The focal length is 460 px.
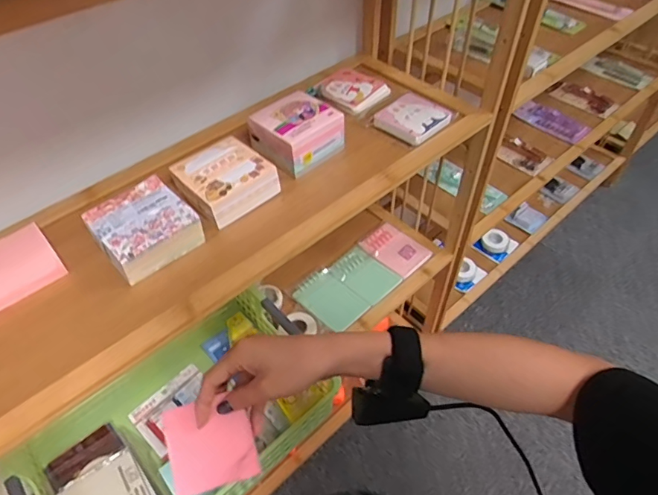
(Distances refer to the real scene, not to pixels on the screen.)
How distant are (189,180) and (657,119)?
1.972 meters

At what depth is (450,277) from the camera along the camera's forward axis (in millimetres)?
869

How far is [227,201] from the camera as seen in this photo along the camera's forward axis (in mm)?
453

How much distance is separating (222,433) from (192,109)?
44.9 centimetres

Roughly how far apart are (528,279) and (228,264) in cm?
106.4

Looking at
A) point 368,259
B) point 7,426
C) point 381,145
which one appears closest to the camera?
point 7,426

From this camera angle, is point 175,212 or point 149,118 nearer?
point 175,212

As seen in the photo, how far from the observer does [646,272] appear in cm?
126.8

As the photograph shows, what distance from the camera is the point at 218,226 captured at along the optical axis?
1.526 ft

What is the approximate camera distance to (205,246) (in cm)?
45.1

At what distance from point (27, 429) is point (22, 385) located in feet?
0.144

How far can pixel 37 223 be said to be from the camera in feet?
1.553

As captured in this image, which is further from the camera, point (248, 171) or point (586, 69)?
point (586, 69)

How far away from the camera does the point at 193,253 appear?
44.5 cm

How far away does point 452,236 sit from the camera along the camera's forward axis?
0.778 meters

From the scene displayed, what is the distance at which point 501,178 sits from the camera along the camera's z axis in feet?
3.330

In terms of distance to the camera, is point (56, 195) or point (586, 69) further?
point (586, 69)

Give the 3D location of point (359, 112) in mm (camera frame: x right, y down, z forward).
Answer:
(40, -174, 598)

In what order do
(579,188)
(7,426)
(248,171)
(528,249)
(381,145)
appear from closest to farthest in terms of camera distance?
(7,426), (248,171), (381,145), (528,249), (579,188)

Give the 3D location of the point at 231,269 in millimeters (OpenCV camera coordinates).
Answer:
(-89, 20, 425)

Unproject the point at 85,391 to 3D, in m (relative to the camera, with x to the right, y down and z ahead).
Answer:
(-0.183, 0.108, 0.350)

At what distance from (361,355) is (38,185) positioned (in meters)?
0.534

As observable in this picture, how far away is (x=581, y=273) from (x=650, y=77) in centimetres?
52.7
